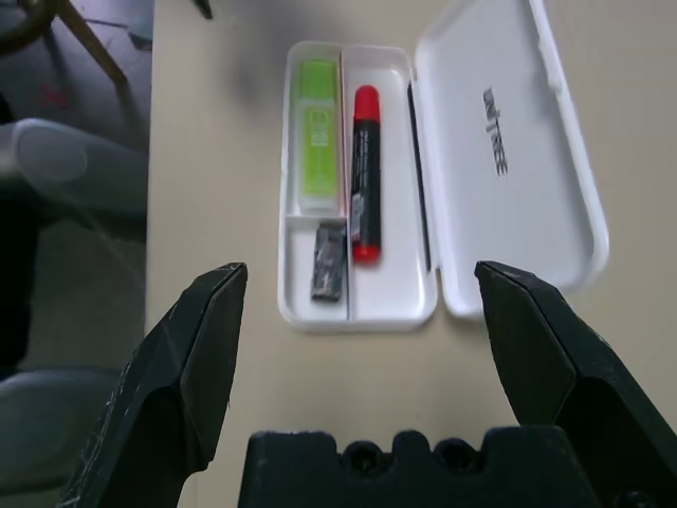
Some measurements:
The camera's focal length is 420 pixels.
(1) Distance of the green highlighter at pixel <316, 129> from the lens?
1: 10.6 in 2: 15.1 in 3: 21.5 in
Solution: 1: 10.6 in
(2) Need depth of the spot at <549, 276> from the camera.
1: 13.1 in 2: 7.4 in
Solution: 2: 7.4 in
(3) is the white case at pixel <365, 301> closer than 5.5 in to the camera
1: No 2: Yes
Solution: 1: No
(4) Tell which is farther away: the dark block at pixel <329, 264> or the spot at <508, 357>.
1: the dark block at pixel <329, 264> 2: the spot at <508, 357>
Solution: 1: the dark block at pixel <329, 264>
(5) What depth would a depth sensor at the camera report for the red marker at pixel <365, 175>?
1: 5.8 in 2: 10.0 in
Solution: 2: 10.0 in
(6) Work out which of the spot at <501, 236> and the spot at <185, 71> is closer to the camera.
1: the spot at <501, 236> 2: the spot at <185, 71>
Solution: 1: the spot at <501, 236>
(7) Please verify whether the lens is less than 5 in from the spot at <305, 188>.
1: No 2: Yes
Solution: 1: No
